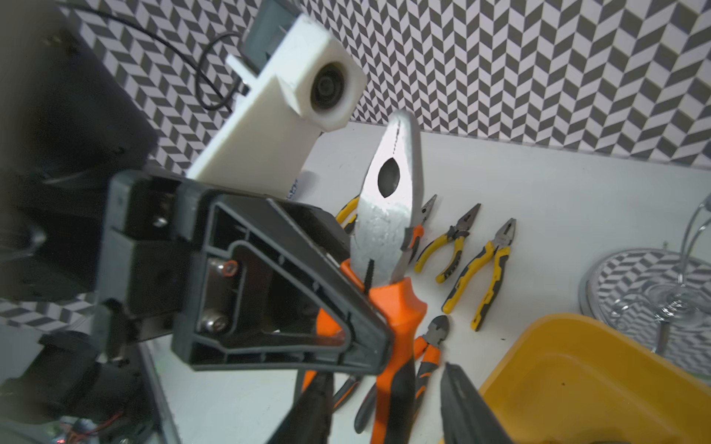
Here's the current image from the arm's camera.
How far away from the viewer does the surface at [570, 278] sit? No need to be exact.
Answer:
12 inches.
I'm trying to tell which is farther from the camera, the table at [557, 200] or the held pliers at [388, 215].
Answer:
The table.
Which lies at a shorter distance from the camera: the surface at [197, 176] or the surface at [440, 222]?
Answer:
The surface at [197, 176].
